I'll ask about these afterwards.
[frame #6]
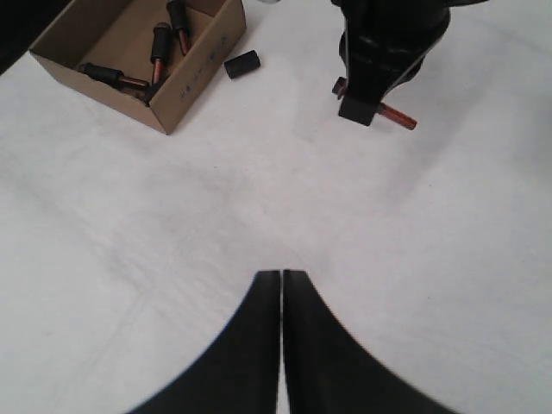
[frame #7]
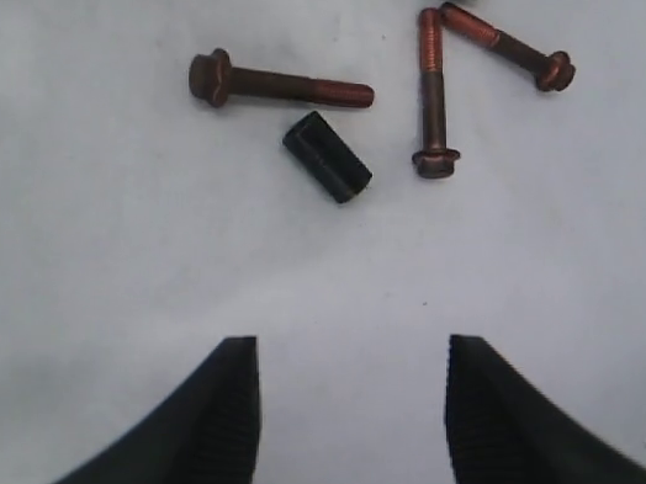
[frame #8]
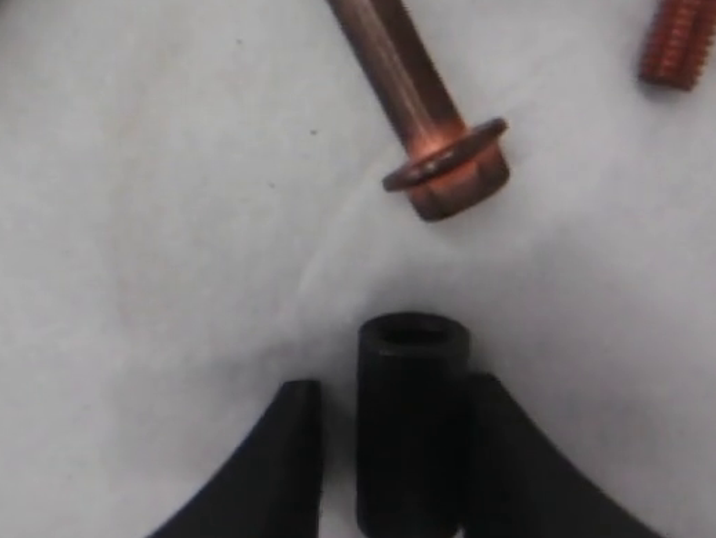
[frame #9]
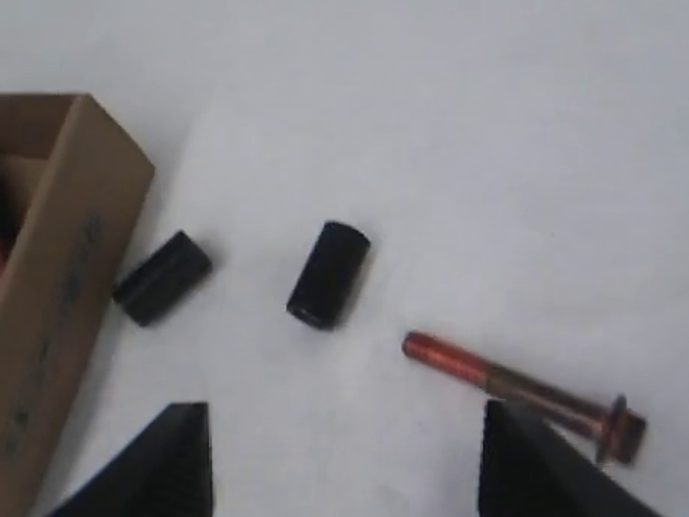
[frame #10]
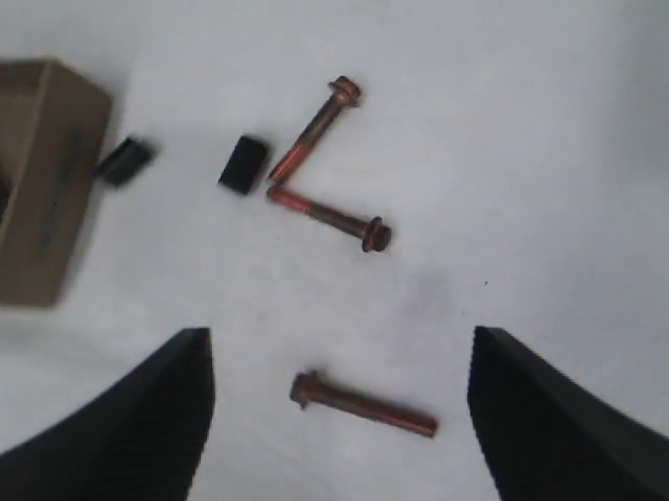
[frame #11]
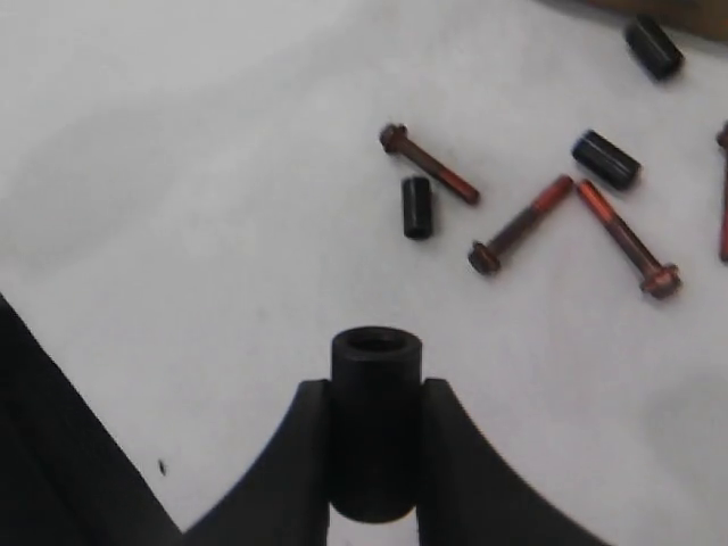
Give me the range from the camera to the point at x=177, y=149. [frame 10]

The point at x=177, y=149 sits about 306 millimetres away.

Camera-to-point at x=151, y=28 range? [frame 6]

Roughly 469 millimetres from the viewpoint.

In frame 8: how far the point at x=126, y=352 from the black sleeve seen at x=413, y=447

Approximately 50 millimetres.

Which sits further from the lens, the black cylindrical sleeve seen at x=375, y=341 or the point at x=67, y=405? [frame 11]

The point at x=67, y=405 sits farther back.

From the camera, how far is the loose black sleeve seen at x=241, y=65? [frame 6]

The loose black sleeve seen at x=241, y=65 sits about 424 millimetres away.

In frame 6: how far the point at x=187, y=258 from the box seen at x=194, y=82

169 millimetres

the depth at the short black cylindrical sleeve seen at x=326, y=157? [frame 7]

The short black cylindrical sleeve seen at x=326, y=157 sits about 223 millimetres away.

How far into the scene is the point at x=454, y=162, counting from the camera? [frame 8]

Roughly 91 millimetres.

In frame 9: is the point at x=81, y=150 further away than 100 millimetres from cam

yes

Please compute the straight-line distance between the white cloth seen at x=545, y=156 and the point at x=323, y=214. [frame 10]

It's about 117 millimetres.

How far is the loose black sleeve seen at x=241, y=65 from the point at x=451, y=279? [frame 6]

Around 273 millimetres.

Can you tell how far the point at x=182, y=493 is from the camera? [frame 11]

About 322 millimetres from the camera.

